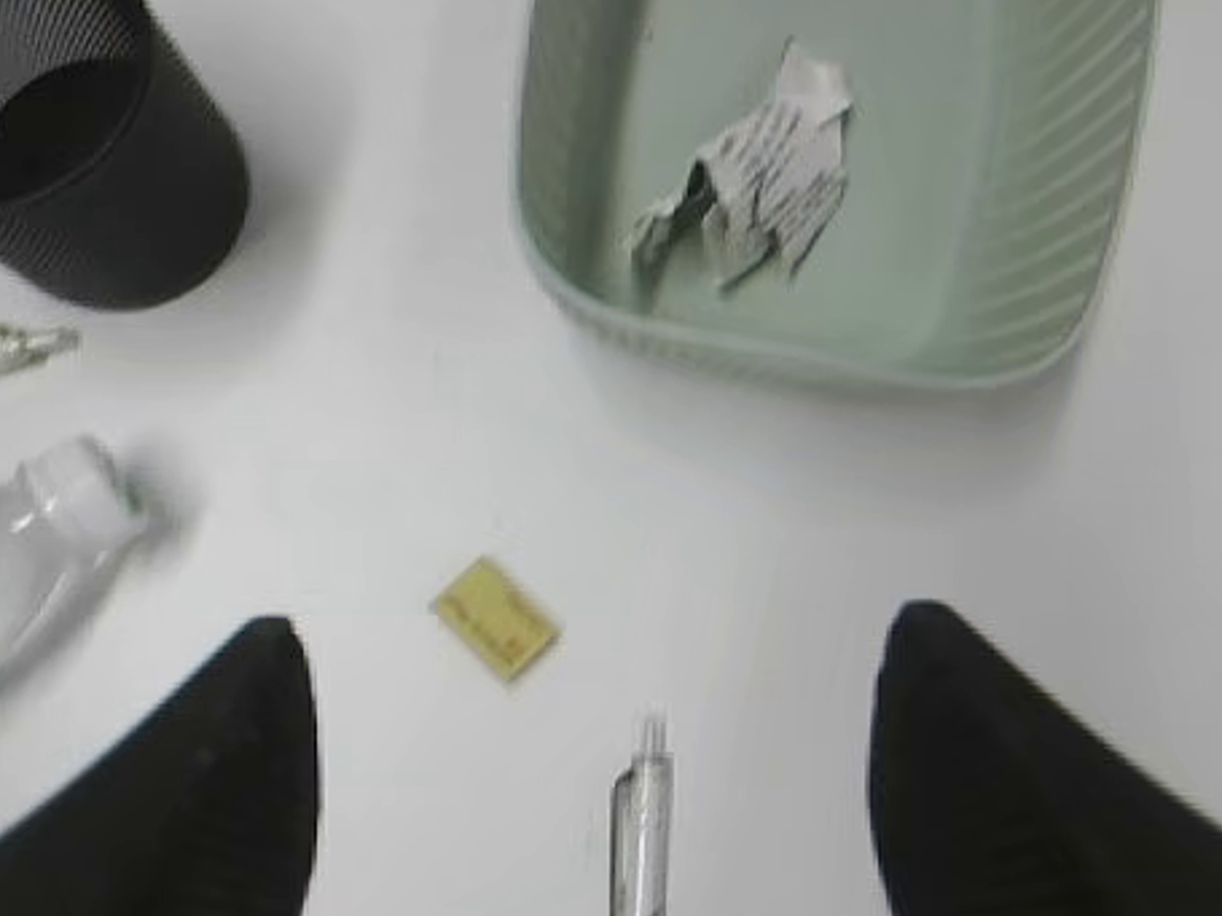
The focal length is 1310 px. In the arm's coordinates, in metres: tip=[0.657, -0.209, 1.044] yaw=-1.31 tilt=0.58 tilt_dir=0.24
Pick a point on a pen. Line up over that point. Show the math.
Pen: pixel (643, 793)
Going straight down, the gripper lands at: (577, 660)
Error right in the picture ≈ 0.018 m
Error up in the picture ≈ -0.037 m
Picture right, in the arm's axes = (cos(yaw), sin(yaw)) = (cos(-1.31), sin(-1.31)) = (0.258, -0.966)
Picture up, in the arm's axes = (-sin(yaw), cos(yaw)) = (0.966, 0.258)
Move = error right · picture right + error up · picture up = 0.018 · (0.258, -0.966) + (-0.037) · (0.966, 0.258) = (-0.031, -0.027) m
Goal = tip + move = (0.657, -0.209) + (-0.031, -0.027) = (0.626, -0.236) m
Distance to move = √((-0.031)² + (-0.027)²) = 0.041 m
Already lined up (within 0.02 m)? 0.041 ≥ 0.02, so no
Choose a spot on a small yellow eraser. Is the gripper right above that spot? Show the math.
Small yellow eraser: pixel (498, 621)
Going straight down, the gripper lands at: (577, 660)
Error right in the picture ≈ -0.023 m
Error up in the picture ≈ 0.011 m
Picture right, in the arm's axes = (cos(yaw), sin(yaw)) = (cos(-1.31), sin(-1.31)) = (0.258, -0.966)
Picture up, in the arm's axes = (-sin(yaw), cos(yaw)) = (0.966, 0.258)
Move = error right · picture right + error up · picture up = -0.023 · (0.258, -0.966) + 0.011 · (0.966, 0.258) = (0.005, 0.025) m
Goal = tip + move = (0.657, -0.209) + (0.005, 0.025) = (0.662, -0.184) m
Distance to move = √(0.005² + 0.025²) = 0.025 m
Lined up (within 0.02 m)? 0.025 ≥ 0.02, so no
